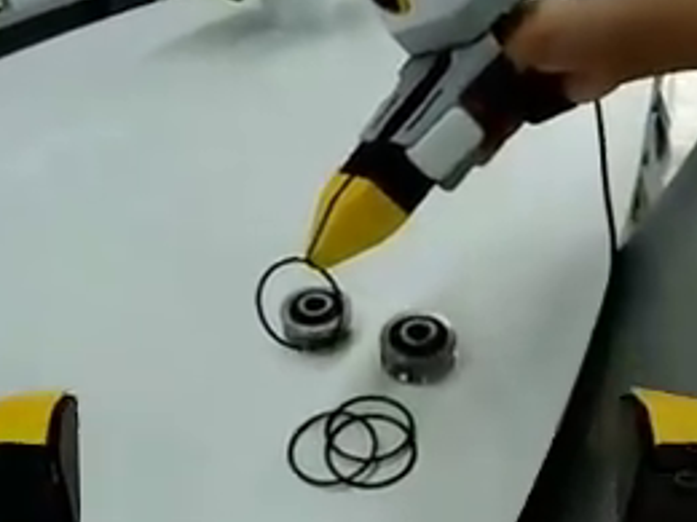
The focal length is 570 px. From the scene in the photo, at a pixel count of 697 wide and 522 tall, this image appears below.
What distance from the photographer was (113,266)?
15.93 inches

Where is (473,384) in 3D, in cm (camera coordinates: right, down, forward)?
(6.6, 6.8, 29.7)

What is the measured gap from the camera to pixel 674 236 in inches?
12.26

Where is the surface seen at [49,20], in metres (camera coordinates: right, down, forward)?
(-1.529, -1.129, 2.378)

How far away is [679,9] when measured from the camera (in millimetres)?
244

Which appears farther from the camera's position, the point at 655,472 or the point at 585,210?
the point at 585,210

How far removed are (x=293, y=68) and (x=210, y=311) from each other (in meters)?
0.475

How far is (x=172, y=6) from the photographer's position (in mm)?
1201

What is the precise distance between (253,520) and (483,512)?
0.337 ft

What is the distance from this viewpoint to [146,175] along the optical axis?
0.519 meters

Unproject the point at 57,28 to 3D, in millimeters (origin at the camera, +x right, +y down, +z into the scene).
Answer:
(-1504, -1107, 2436)

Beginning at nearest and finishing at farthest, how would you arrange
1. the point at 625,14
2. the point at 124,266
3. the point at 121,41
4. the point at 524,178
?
the point at 625,14, the point at 124,266, the point at 524,178, the point at 121,41

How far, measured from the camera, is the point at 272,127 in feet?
1.923

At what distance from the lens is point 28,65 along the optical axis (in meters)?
0.916

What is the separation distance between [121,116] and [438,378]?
0.534 metres

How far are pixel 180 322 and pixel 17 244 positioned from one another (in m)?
0.199

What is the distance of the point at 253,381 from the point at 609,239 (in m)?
0.259

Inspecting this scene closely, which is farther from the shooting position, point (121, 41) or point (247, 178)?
point (121, 41)

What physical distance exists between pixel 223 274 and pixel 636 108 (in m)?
0.466

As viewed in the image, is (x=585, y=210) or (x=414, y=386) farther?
(x=585, y=210)

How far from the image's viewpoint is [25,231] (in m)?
0.448

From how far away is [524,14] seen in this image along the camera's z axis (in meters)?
0.248

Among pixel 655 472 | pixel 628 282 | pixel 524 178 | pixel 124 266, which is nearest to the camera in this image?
pixel 655 472
